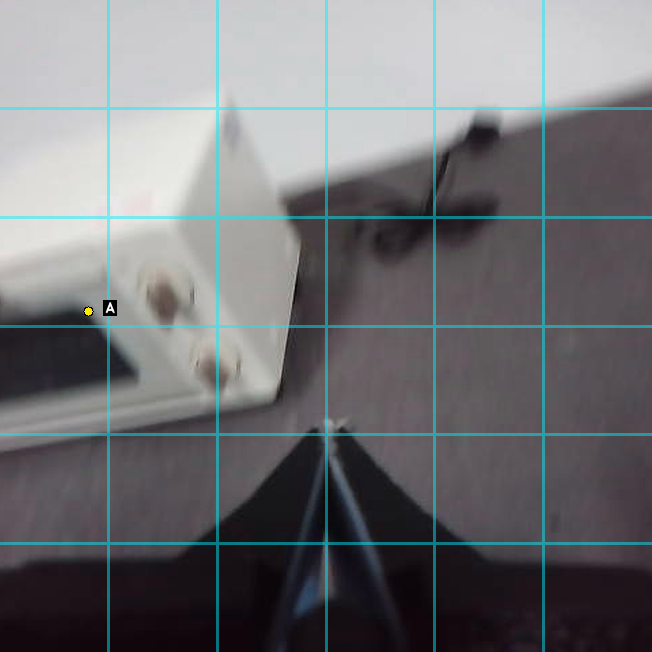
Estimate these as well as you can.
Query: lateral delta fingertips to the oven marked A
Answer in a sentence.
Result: Measured sideways from the fingers, the position of the oven marked A is 16.7 centimeters left.
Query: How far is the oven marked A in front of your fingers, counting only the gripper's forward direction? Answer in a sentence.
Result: Only counting the approach direction, the oven marked A is forward of the fingertip plane by 28.7 centimeters.
